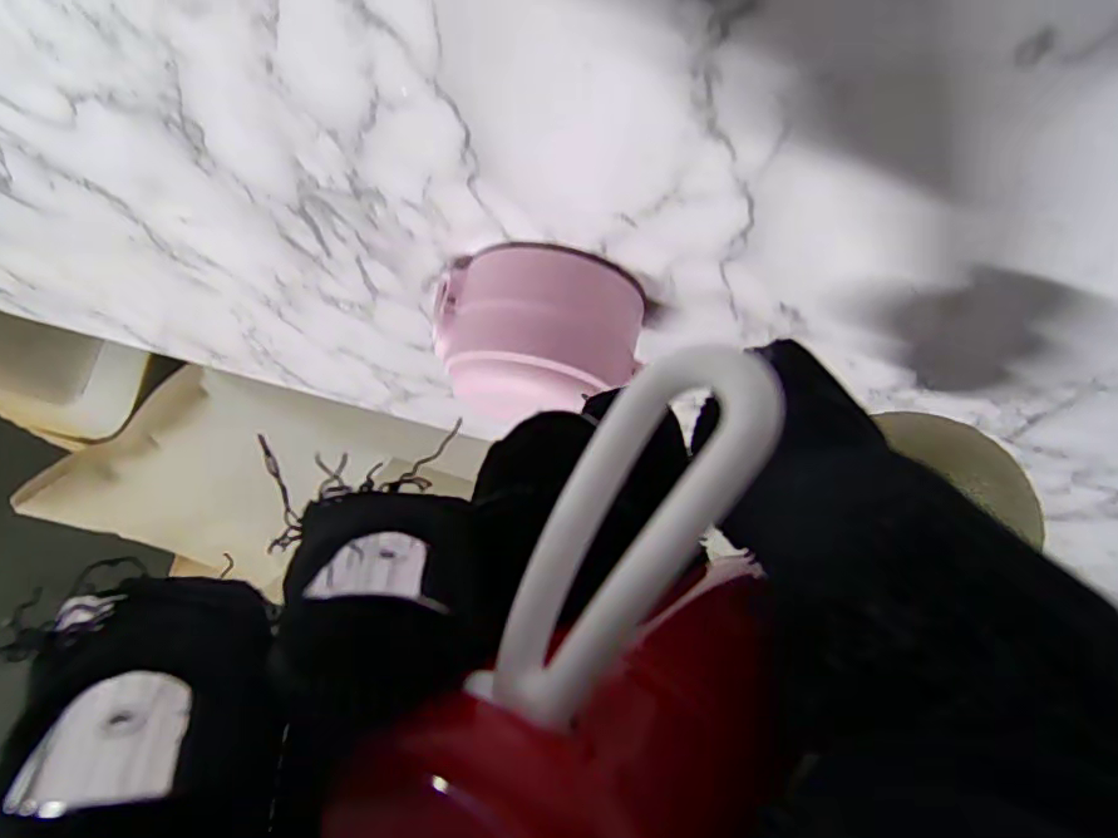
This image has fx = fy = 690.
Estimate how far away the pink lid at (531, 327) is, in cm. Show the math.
True size ~ 7.2 cm
Opposite edges: (437, 355), (646, 294)
Size in pixels = sqrt((646 - 437)**2 + (355 - 294)**2) = 218 px
Distance = focal length * true size / size in pixels = 690 * 7.2 / 218 = 22.8 cm
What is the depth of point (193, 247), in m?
0.29
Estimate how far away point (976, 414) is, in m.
0.27
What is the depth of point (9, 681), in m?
0.49
